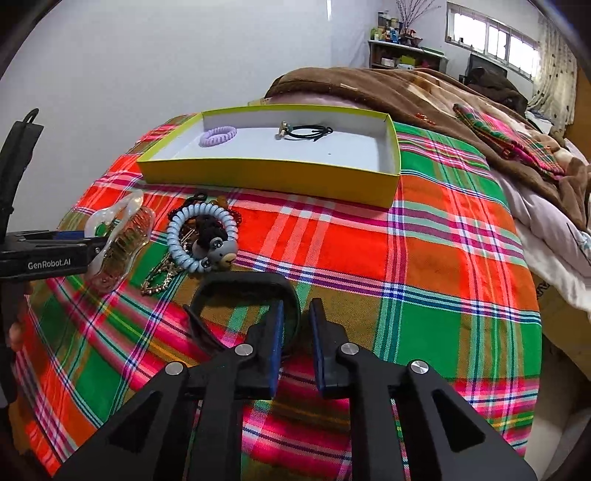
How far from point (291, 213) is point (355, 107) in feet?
1.152

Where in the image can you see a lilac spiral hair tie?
(218, 136)

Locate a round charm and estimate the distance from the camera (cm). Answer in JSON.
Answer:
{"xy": [307, 131], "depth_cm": 26.5}

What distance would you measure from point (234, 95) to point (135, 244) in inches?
44.18

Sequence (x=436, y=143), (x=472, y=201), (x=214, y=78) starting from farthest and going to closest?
(x=214, y=78)
(x=436, y=143)
(x=472, y=201)

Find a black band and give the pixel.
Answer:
[244,285]

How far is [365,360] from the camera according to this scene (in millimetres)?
69

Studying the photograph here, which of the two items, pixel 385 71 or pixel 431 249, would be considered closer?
pixel 431 249

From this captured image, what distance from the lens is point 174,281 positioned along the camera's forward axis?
14.3 centimetres

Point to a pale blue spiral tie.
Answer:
(201, 237)

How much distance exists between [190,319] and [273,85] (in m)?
0.592

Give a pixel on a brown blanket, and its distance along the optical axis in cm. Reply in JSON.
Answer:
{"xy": [425, 96], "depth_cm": 48.2}

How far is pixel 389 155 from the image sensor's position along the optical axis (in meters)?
0.202

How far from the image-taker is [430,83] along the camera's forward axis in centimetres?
54.7

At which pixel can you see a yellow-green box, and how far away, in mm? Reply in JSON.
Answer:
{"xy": [266, 178], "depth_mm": 183}

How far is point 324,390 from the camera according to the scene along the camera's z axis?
0.063m

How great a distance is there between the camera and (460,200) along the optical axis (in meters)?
0.176

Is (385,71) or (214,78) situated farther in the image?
(214,78)

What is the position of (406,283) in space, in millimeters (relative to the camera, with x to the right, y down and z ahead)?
(71, 22, 130)

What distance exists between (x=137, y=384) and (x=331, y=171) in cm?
19.9

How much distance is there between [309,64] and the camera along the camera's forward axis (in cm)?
115.2

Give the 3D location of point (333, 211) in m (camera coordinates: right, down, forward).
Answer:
(0.031, -0.029, 0.175)

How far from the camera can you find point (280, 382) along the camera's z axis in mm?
103
